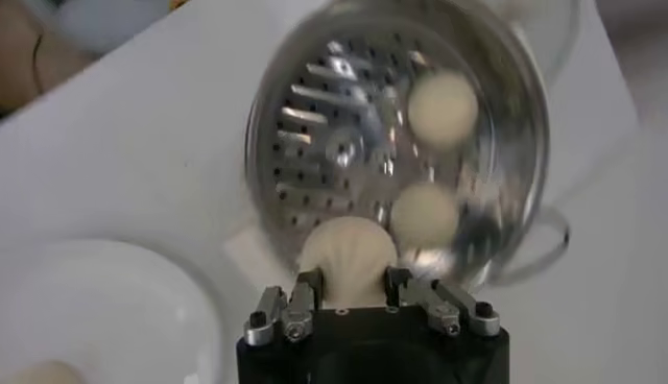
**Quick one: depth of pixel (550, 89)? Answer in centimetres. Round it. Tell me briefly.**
Estimated at 60 cm.

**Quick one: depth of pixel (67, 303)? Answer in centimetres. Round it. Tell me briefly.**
Estimated at 44 cm.

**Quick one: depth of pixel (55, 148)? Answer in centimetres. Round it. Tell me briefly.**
Estimated at 42 cm.

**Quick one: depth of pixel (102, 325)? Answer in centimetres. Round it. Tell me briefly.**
Estimated at 46 cm.

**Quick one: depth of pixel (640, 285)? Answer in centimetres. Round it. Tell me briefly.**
Estimated at 67 cm.

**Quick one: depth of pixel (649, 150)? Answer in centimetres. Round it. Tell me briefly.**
Estimated at 61 cm.

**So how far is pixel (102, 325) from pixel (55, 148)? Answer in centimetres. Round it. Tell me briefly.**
I get 24 cm.

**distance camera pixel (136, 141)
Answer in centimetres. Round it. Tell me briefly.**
Roughly 44 cm.

